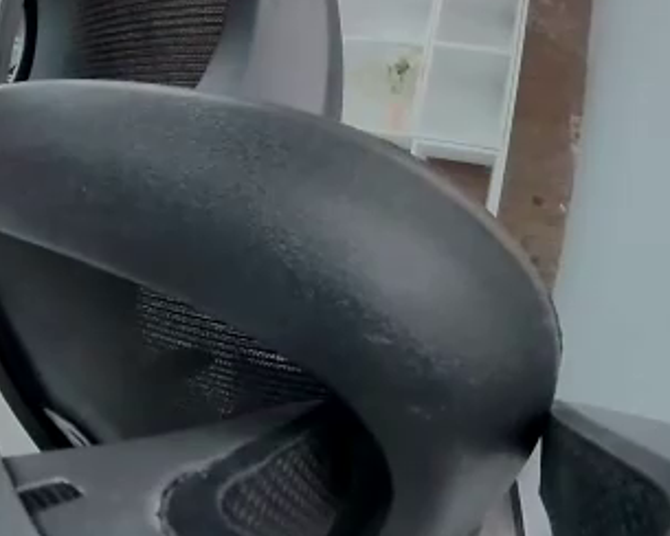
Would you say the surface at column 429, row 313 is behind the surface at column 438, row 150, depth-wise, from the camera's view? Yes or no? Answer: No.
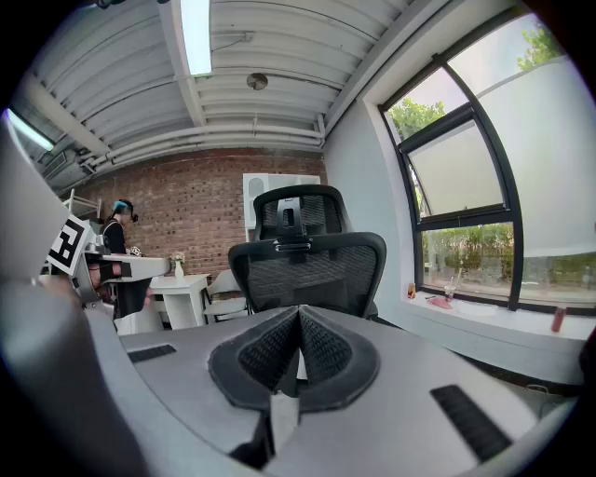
Would you say the surface at column 322, row 139 is behind the surface at column 199, row 272, depth-wise, from the camera's view? Yes or no? Answer: Yes.
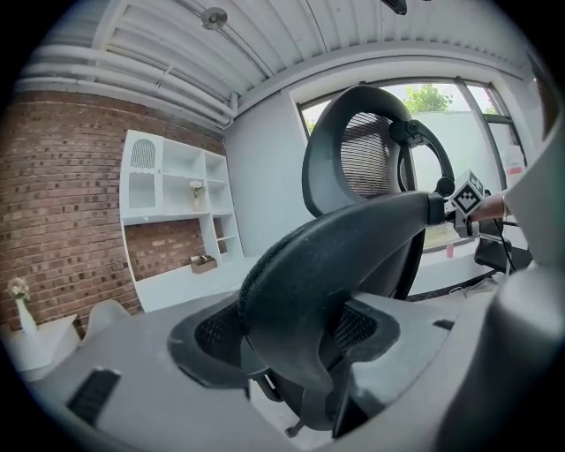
Would you say the surface at column 215, row 282 is behind the surface at column 266, row 167, depth-wise, from the camera's view? Yes or no? Answer: No.
